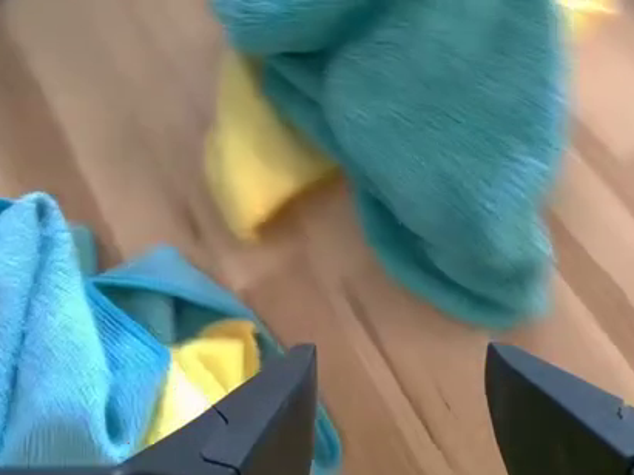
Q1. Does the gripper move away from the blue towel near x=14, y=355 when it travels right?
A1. Yes

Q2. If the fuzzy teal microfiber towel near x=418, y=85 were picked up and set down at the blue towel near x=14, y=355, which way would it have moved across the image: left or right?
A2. left

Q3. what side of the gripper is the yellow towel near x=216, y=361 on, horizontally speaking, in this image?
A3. left

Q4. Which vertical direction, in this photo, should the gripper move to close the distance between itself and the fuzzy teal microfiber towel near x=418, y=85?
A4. up

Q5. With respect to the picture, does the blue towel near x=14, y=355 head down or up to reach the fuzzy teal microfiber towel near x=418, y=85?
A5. up

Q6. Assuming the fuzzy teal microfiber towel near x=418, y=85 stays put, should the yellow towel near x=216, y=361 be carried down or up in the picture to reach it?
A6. up

